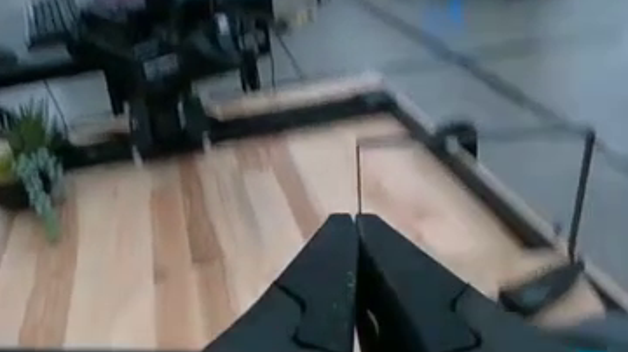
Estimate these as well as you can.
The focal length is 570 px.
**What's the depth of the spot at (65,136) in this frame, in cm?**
That's 84.0 cm.

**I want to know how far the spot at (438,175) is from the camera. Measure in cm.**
I'd estimate 78.2 cm.

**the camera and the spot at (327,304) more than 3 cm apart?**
yes

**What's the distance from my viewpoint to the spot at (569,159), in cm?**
Maybe 257.7 cm.

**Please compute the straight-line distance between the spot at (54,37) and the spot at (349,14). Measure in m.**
Estimated: 3.818 m.

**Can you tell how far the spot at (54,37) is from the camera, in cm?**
Maybe 123.1 cm.

